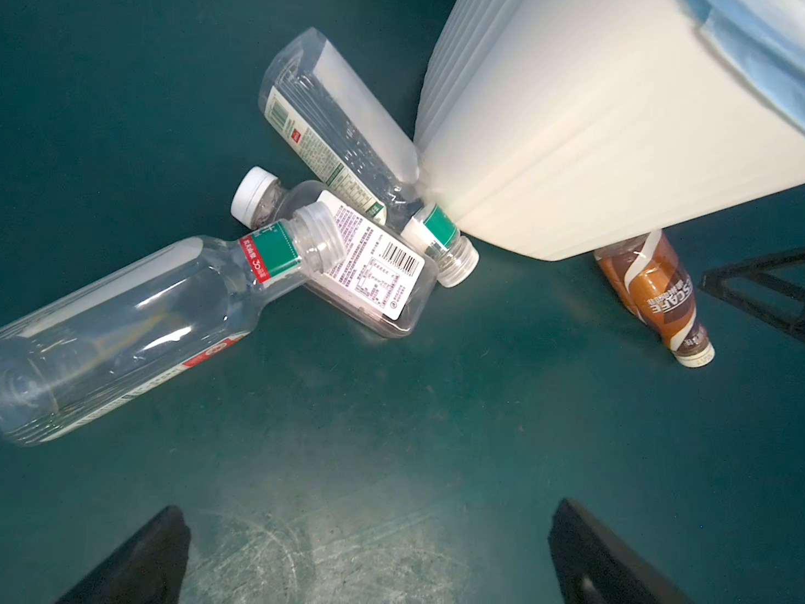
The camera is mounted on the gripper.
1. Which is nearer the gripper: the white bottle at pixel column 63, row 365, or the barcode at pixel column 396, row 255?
That's the white bottle.
